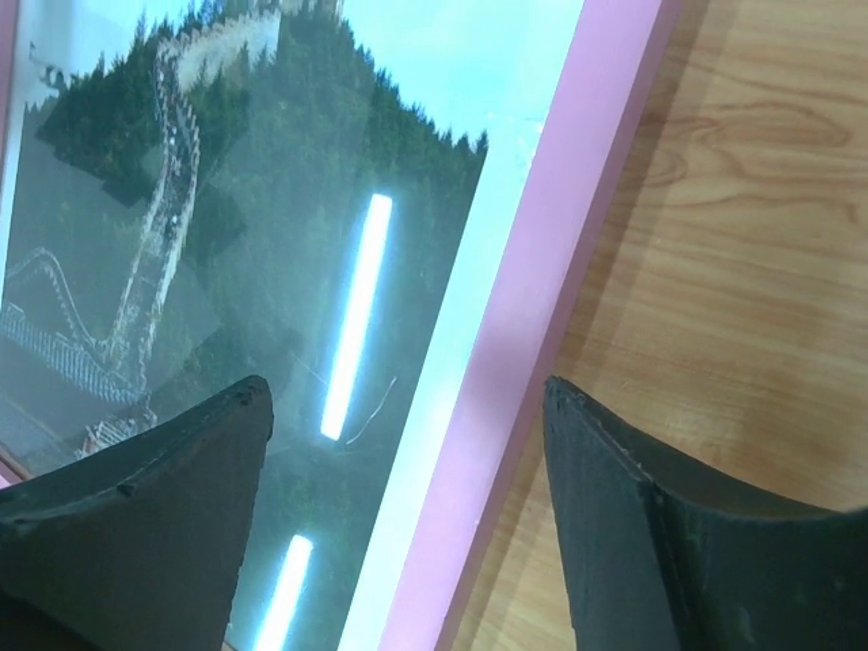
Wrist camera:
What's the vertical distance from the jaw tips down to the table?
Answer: I'd estimate 0.052 meters.
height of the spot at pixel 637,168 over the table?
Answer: Its height is 0.000 meters.
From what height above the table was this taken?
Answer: The camera is at 0.179 meters.
